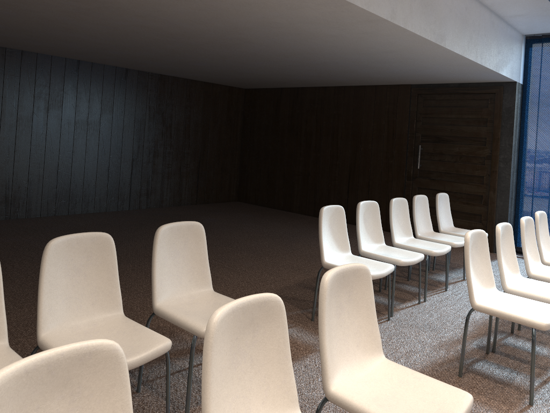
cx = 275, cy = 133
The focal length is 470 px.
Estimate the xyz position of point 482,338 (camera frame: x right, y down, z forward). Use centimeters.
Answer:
(161, 158, 364)

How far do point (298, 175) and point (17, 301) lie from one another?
598 centimetres

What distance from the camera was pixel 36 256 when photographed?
16.5ft

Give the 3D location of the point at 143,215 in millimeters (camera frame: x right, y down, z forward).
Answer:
(-2178, 1362, 7807)

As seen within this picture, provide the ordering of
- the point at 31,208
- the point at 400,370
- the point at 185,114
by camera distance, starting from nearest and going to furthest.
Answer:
the point at 400,370 < the point at 31,208 < the point at 185,114

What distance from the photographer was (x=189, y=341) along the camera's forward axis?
3244 mm

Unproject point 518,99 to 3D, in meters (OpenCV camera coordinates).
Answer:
(3.50, -0.49, 6.77)

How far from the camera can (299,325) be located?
12.0 ft

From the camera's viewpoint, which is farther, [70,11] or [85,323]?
[70,11]

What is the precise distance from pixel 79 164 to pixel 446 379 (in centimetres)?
635

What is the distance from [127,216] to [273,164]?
317cm

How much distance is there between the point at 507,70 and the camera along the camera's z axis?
6309mm

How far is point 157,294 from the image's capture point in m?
2.61

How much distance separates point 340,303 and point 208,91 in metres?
7.77

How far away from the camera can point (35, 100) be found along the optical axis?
703 centimetres

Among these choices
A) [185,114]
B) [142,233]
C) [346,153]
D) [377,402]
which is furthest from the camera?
[185,114]

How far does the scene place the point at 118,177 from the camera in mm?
8093

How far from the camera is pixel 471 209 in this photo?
6.99 metres

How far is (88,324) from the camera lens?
231 cm

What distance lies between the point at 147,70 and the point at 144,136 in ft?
3.89

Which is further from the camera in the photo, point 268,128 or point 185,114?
point 268,128

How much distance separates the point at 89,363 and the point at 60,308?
122 centimetres

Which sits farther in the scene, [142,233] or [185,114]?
[185,114]
